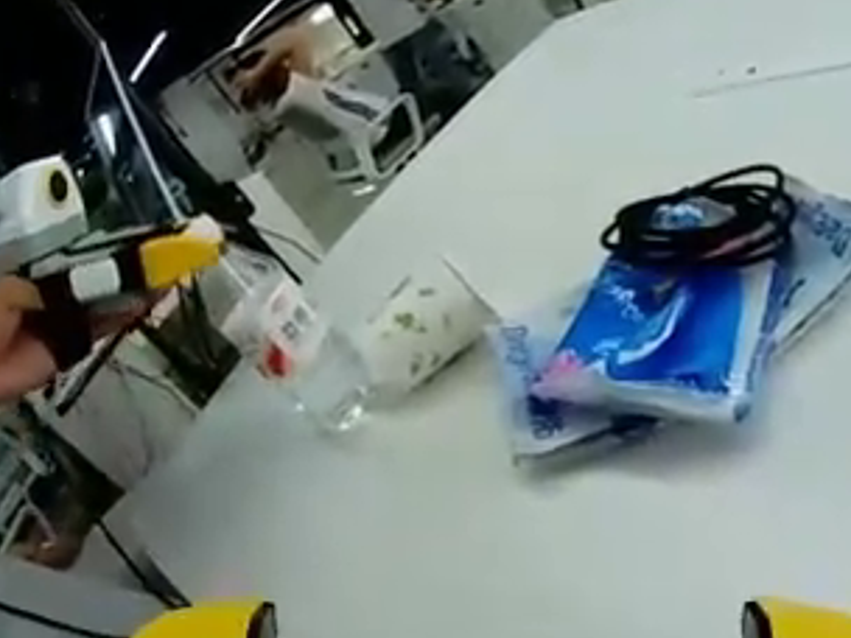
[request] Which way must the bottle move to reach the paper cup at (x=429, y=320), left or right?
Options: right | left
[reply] right
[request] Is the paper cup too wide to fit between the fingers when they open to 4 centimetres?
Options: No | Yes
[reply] Yes
